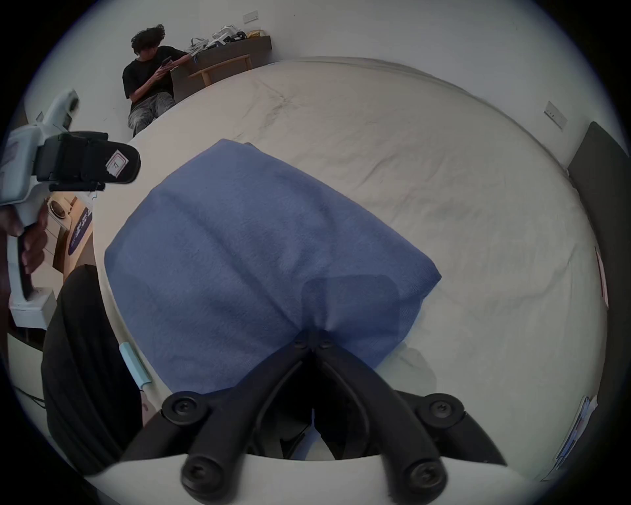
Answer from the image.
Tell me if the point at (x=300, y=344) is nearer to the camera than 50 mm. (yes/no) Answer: no
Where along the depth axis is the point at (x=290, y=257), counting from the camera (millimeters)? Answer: 132 mm.
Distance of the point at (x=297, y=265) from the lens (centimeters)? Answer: Somewhere near 13.0 cm.
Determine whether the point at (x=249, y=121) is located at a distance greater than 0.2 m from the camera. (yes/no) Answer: yes
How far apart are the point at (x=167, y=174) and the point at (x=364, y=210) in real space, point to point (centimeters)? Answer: Around 30.1 cm.
